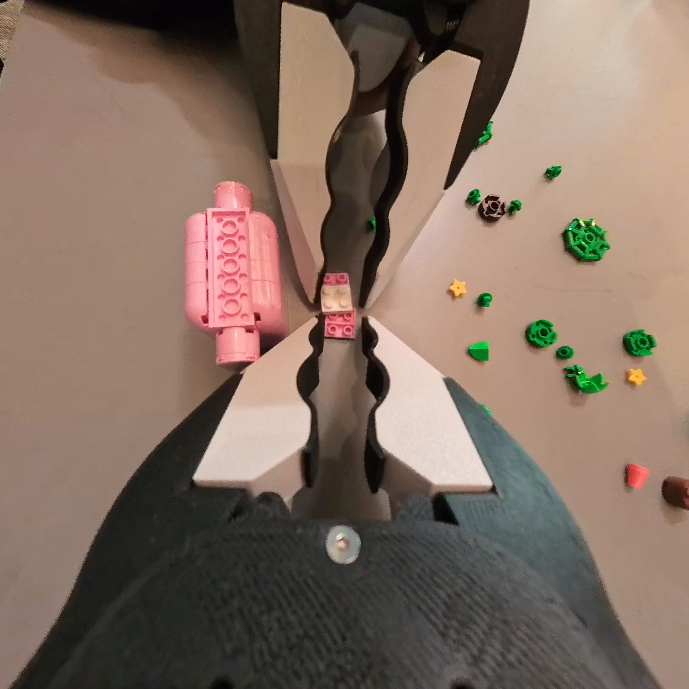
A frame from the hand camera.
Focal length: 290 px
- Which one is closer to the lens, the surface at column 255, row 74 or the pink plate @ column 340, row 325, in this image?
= surface at column 255, row 74
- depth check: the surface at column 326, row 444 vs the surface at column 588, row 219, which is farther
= surface at column 588, row 219
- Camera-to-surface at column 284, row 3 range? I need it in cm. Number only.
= 8.6
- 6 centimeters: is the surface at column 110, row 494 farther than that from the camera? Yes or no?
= yes
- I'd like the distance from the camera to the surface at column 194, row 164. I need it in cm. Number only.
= 16.6
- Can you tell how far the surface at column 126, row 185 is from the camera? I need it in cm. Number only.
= 15.9
